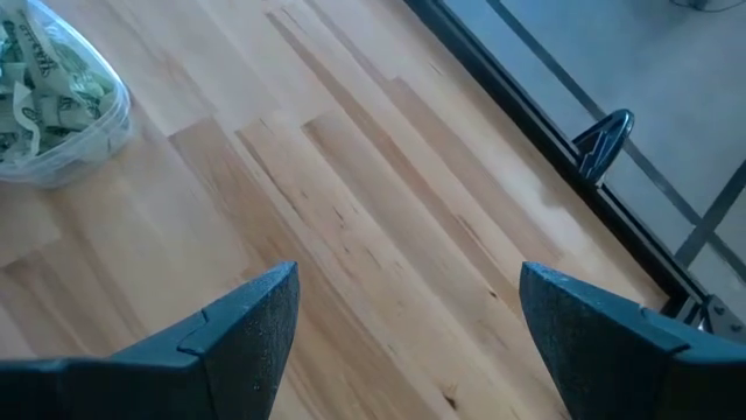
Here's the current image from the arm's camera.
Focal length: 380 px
Q1. Please report the up or down distance, in the wrist camera image, between the gripper's pointing line and the container seen at (89, 146). [mm]
A1. up 11 millimeters

Q2. The container seen at (89, 146) right of the gripper?
A: No
B: Yes
A2. A: No

Q3. How far forward is the container seen at (89, 146), measured from the fingertips along where the gripper points?
A: 231 millimeters
B: 381 millimeters
C: 84 millimeters
D: 140 millimeters
A3. D: 140 millimeters

